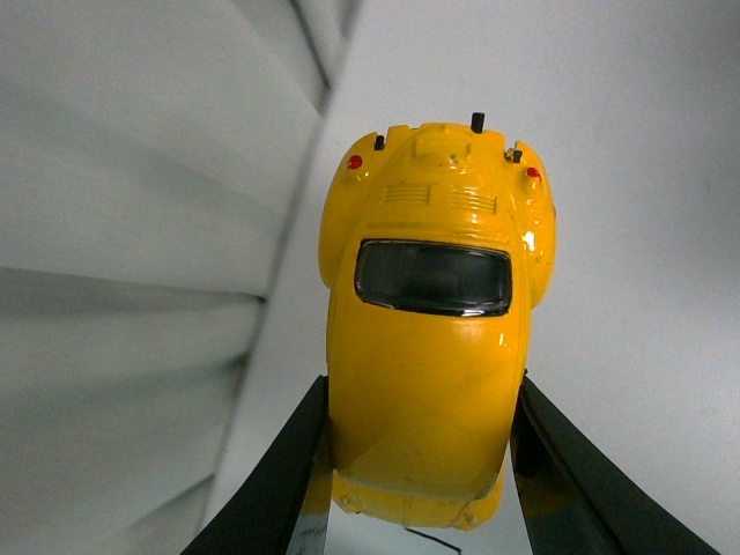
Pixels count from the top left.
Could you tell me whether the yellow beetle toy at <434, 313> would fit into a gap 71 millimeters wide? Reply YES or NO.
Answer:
YES
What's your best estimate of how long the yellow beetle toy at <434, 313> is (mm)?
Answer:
80 millimeters
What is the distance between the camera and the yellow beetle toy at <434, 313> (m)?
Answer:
0.078 meters
